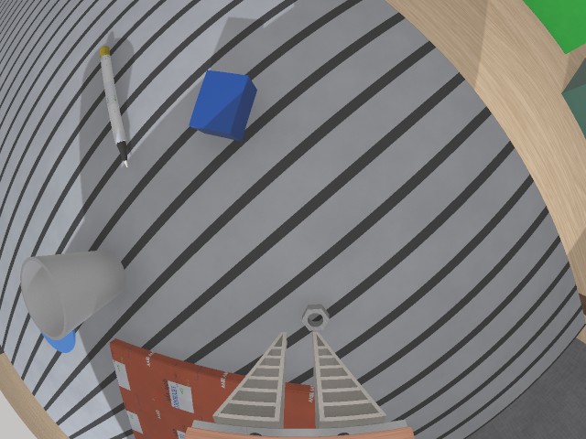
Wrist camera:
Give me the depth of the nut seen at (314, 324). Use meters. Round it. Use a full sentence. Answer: Along the camera's viewing axis, the nut seen at (314, 324) is 0.21 meters out.
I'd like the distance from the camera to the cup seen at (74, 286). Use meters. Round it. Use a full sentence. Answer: The estimated depth of the cup seen at (74, 286) from the camera is 0.16 meters.
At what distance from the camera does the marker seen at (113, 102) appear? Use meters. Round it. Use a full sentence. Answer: From where the picture was taken, the marker seen at (113, 102) is about 0.21 meters away.
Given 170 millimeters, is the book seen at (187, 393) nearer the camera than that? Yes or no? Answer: No.
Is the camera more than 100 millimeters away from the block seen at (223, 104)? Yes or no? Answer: Yes.
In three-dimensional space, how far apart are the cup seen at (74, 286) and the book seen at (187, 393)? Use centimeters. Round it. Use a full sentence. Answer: The straight-line distance between the cup seen at (74, 286) and the book seen at (187, 393) is 15 centimeters.
